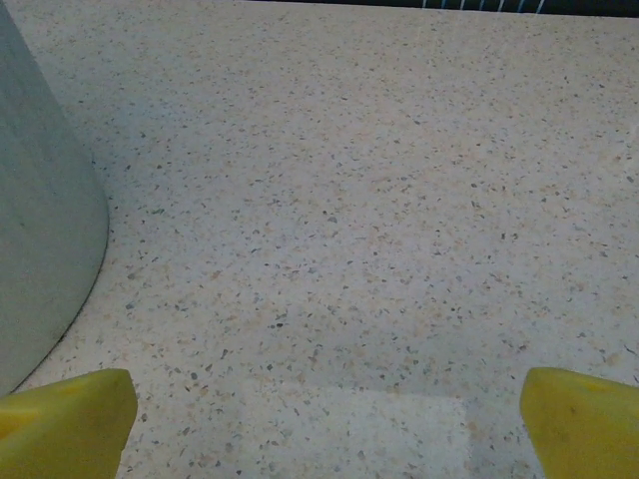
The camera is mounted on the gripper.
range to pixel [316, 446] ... 15 cm
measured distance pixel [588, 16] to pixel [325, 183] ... 33 cm
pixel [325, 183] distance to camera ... 24 cm
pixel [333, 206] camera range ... 23 cm
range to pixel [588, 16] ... 37 cm
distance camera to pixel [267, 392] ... 17 cm
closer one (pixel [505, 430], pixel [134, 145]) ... Pixel [505, 430]
